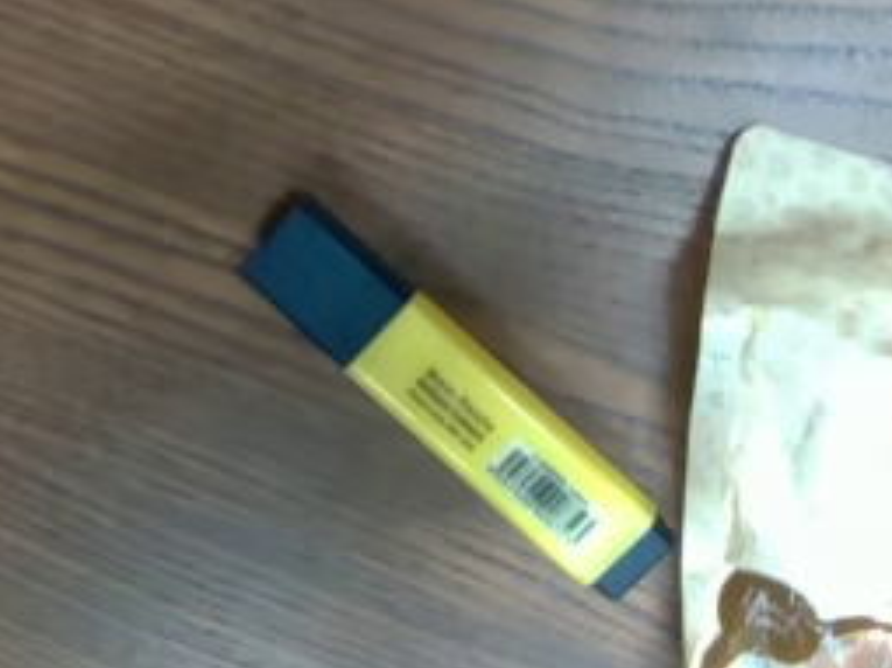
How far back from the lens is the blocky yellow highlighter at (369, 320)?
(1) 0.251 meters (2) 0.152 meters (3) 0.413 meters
1
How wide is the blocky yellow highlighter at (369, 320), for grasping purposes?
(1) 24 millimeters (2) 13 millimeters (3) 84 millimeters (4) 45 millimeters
1
